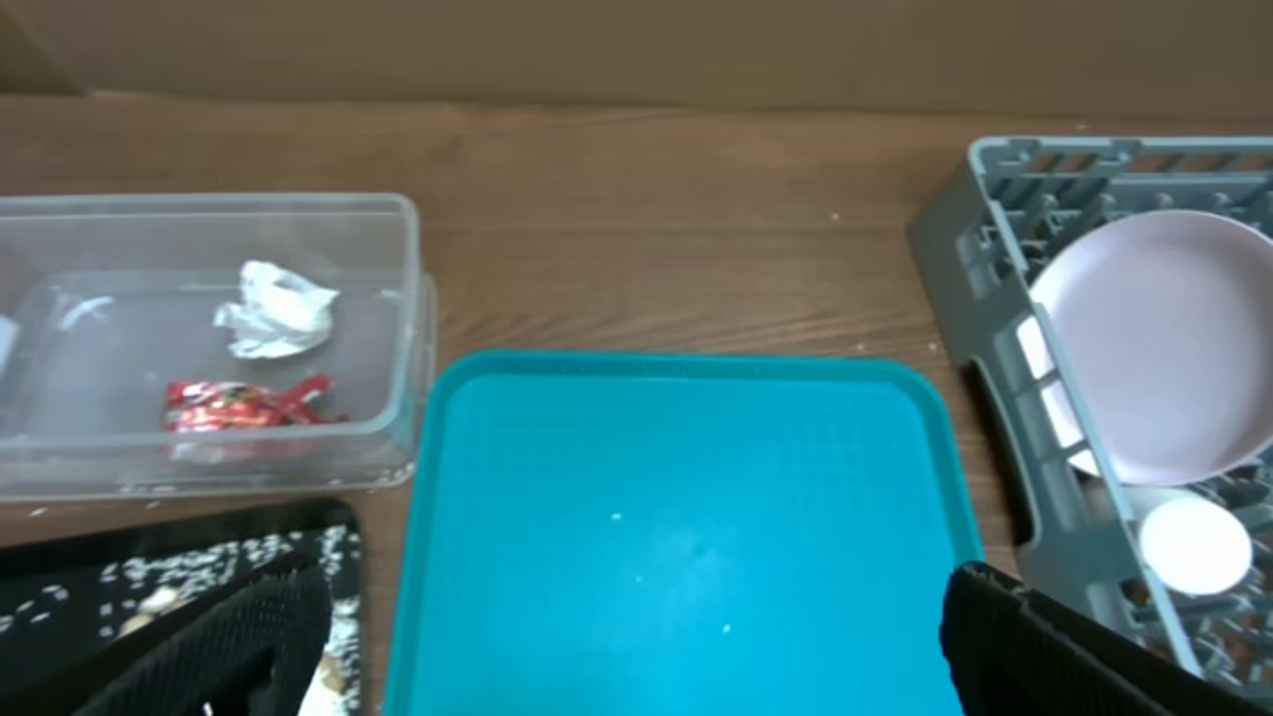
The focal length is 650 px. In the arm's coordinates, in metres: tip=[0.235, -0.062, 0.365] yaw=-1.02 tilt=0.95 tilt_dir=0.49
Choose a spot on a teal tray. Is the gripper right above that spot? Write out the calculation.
Teal tray: pixel (691, 534)
Where the gripper would land: (580, 676)
Error right in the picture ~ 0.075 m
Error up in the picture ~ 0.096 m
Picture right, in the arm's axes = (cos(yaw), sin(yaw)) = (cos(-1.02), sin(-1.02)) = (0.523, -0.852)
Picture up, in the arm's axes = (-sin(yaw), cos(yaw)) = (0.852, 0.523)
Move = error right * picture right + error up * picture up = 0.075 * (0.523, -0.852) + 0.096 * (0.852, 0.523) = (0.121, -0.014) m
Goal = tip + move = (0.235, -0.062) + (0.121, -0.014) = (0.356, -0.076) m
Length of the move = sqrt(0.121**2 + (-0.014)**2) = 0.122 m
Lined up (within 0.02 m)? 0.122 >= 0.02, so no
